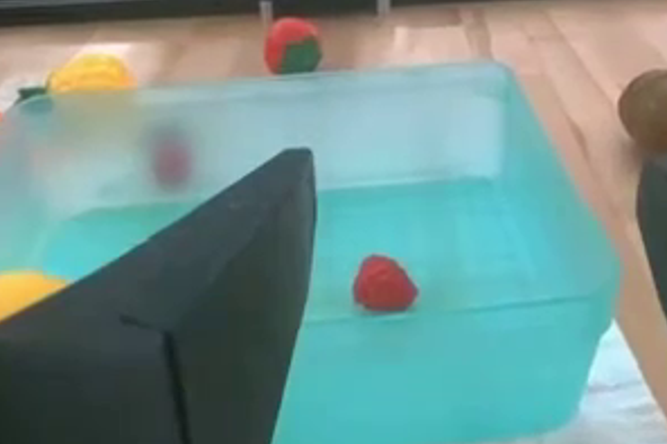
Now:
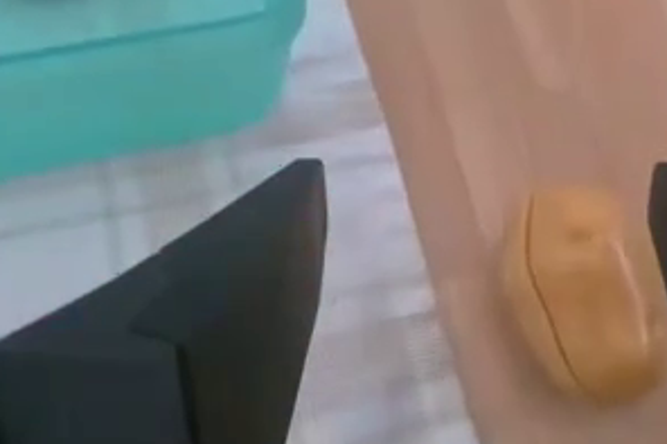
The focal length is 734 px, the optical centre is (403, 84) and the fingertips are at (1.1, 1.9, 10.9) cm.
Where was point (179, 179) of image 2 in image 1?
out of view
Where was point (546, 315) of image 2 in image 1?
out of view
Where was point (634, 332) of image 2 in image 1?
out of view
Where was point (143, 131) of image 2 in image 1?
[471, 419]
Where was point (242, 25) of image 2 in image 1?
[563, 305]
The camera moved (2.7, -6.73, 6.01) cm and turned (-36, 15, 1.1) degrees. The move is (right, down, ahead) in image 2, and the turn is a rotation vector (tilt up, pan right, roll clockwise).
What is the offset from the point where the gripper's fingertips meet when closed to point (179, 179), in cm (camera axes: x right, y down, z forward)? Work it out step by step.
In image 1: out of view, so can't triangulate
Depth ≈ 21.4 cm
Right of the camera = (x − centre x) × depth ÷ focal length = (179 − 403) × 21.4 ÷ 734 = -6.5 cm
Down from the camera = (y − centre y) × depth ÷ focal length = (179 − 84) × 21.4 ÷ 734 = 2.8 cm
From the fingertips = (right, down, depth) − fingertips = (-6.5, 2.8, 21.4) − (1.1, 1.9, 10.9) = (-7.6, 0.9, 10.5) cm
Between the fingers? no
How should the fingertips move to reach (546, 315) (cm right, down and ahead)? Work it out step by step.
In image 1: out of view, so can't triangulate
Depth ≈ 18.6 cm
Right of the camera = (x − centre x) × depth ÷ focal length = (546 − 403) × 18.6 ÷ 734 = 3.6 cm
Down from the camera = (y − centre y) × depth ÷ focal length = (315 − 84) × 18.6 ÷ 734 = 5.9 cm
From the fingertips = (right, down, depth) − fingertips = (3.6, 5.9, 18.6) − (1.1, 1.9, 10.9) = (2.5, 4.0, 7.7) cm
Between the fingers? no
